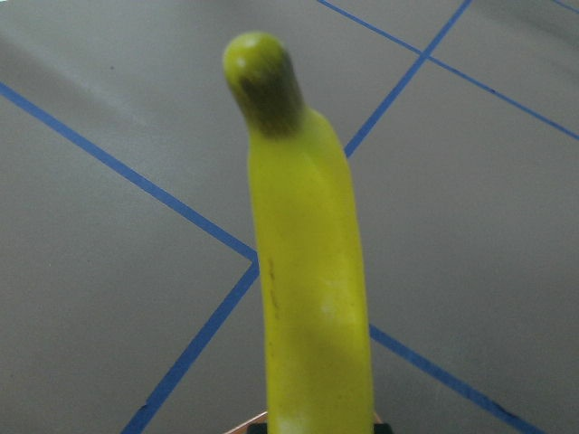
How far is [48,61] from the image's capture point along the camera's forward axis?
41.7 centimetres

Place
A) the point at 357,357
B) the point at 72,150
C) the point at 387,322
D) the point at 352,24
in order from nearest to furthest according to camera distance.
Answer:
the point at 357,357
the point at 387,322
the point at 72,150
the point at 352,24

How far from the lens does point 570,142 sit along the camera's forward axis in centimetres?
52.7

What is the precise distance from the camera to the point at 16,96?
38.5 centimetres

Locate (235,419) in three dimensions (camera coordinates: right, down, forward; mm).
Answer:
(-35, 132, 275)

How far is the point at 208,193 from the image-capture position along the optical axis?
370mm

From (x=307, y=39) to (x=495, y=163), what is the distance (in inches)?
10.75

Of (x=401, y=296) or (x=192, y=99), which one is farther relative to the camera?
(x=192, y=99)

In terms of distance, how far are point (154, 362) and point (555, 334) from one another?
0.330 meters

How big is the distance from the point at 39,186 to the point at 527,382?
42.1cm

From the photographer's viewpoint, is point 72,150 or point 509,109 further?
point 509,109

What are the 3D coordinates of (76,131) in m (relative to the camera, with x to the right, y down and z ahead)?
(-0.192, -0.079, 0.378)

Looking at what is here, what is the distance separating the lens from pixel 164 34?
18.80 inches

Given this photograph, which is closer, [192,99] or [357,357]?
[357,357]

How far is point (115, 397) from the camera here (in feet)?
0.881

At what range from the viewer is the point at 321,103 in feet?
1.537

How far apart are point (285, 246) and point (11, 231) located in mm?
277

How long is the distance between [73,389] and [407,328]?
243mm

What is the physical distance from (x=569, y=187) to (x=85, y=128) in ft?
1.689

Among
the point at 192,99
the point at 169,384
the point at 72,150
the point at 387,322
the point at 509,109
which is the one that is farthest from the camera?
the point at 509,109

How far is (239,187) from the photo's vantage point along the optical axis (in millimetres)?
381

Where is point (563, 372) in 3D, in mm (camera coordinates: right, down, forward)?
(224, 126, 341)

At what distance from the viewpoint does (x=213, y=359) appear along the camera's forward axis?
29.4 centimetres
